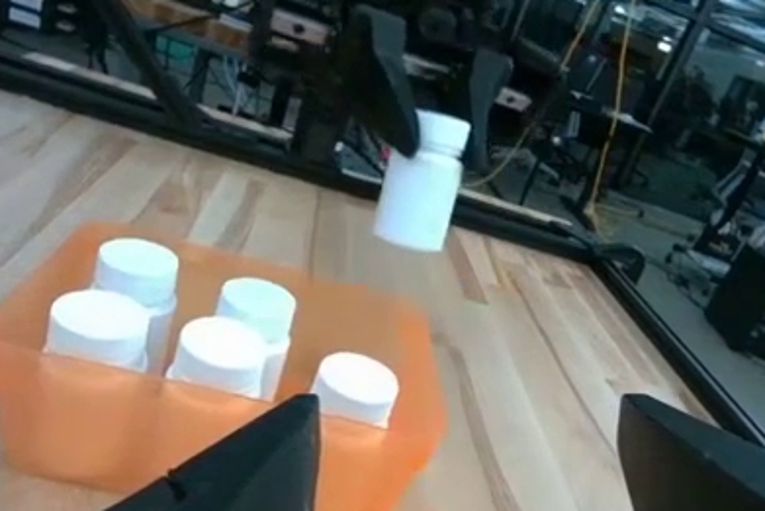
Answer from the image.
(1) Say whether the arm needs to shift left or right to align with the orange basket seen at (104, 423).
Solution: left
(2) The orange basket: how far in front of the fingers, along the direction the hand points, in centimetres? Just the number.
Solution: 11.8
